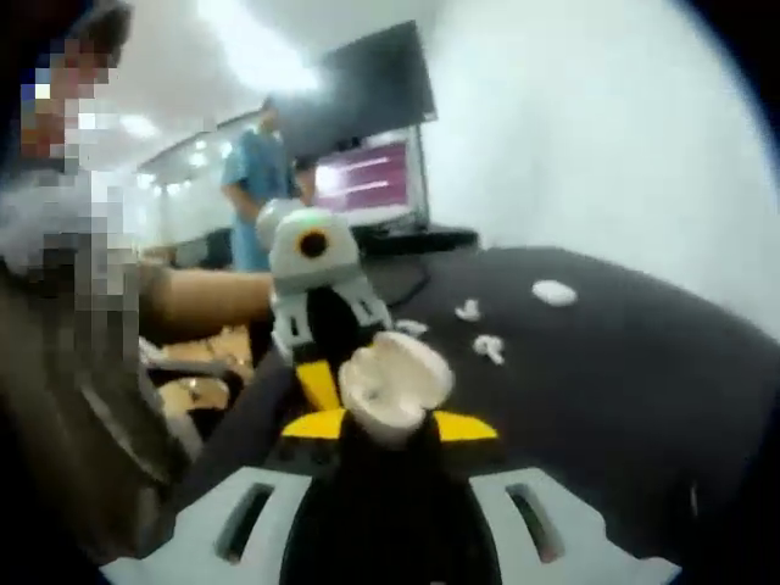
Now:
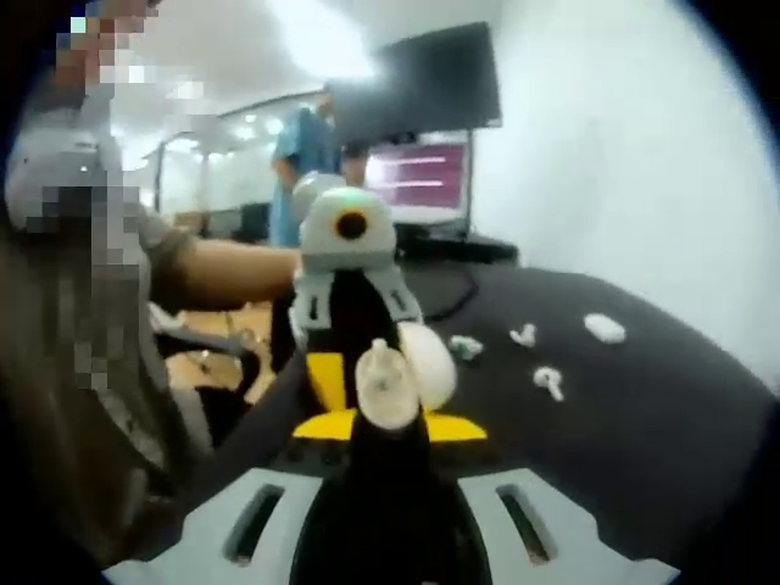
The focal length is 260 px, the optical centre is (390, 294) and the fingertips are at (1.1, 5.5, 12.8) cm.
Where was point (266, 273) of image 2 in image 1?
[240, 299]
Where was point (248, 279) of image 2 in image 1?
[224, 306]
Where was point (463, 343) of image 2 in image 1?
[407, 326]
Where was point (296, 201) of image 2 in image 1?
[261, 229]
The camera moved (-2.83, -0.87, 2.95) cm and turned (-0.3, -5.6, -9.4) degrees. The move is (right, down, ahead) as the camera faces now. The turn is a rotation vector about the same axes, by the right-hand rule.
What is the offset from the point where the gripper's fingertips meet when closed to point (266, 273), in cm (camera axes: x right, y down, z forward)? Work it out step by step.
Same point in image 1: (240, 299)
Lens distortion: too large to triangulate
Depth by eye ≈ 28.0 cm
Right of the camera ≈ -14.6 cm
Down from the camera ≈ -2.4 cm
Offset = (right, down, depth) - fingertips = (-14.6, -2.4, 28.0) - (1.1, 5.5, 12.8) = (-15.7, -7.9, 15.2) cm
Would the fingertips close on that exact spot? no
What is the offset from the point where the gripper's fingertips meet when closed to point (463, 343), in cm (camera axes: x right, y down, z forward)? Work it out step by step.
Same point in image 1: (407, 326)
Lens distortion: too large to triangulate
Depth by eye ≈ 21.4 cm
Right of the camera ≈ 6.3 cm
Down from the camera ≈ 4.2 cm
Offset = (right, down, depth) - fingertips = (6.3, 4.2, 21.4) - (1.1, 5.5, 12.8) = (5.2, -1.3, 8.6) cm
Would the fingertips close on that exact spot? no
